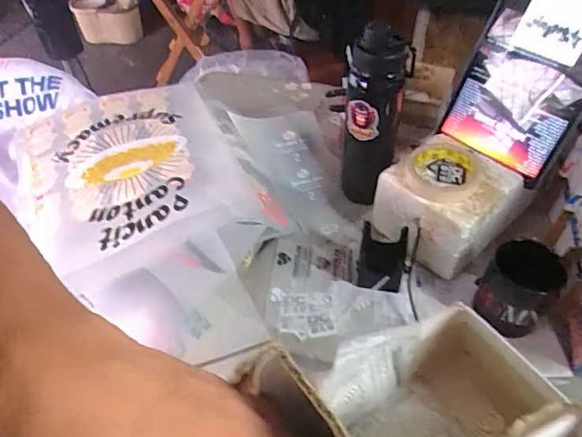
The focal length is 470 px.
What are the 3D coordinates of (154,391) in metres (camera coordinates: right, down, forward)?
(-0.055, 0.070, 0.188)

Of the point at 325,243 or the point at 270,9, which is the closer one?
the point at 325,243

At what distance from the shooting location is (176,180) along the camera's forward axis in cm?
55.6

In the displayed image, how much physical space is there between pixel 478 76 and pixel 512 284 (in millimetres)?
300

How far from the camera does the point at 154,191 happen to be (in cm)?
55.0

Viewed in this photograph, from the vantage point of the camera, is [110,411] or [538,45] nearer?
[110,411]

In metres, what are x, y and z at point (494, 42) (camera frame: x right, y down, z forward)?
(0.276, -0.237, 0.634)

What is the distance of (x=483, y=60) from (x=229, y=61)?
1317mm

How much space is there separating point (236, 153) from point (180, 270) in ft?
0.645

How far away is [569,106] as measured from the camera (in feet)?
2.020

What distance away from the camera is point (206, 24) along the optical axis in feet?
7.214

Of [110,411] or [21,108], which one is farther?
[21,108]

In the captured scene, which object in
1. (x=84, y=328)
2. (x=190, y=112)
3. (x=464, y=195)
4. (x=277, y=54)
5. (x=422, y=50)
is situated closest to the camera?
(x=84, y=328)

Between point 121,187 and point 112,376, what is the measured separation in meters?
0.417

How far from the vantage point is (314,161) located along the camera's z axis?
76.2 centimetres

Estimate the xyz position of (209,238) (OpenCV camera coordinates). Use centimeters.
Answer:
(-9.0, 2.2, 51.5)

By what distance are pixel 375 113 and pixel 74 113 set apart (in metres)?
0.433

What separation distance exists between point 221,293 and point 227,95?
545 mm

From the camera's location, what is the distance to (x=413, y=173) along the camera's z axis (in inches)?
24.24

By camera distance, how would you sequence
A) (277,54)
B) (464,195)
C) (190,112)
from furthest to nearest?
(277,54), (190,112), (464,195)

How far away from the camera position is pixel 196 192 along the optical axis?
21.25 inches

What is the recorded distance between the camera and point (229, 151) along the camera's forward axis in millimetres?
633

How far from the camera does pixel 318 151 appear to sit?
77.8 cm
